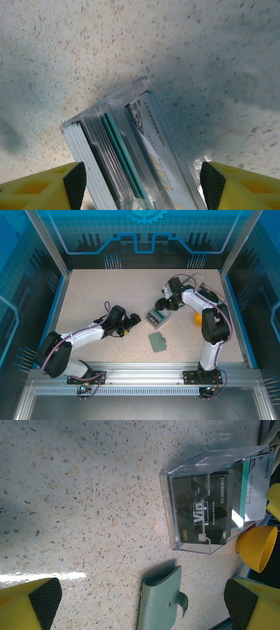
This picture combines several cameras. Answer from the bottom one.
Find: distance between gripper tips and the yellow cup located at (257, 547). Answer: 0.360 m
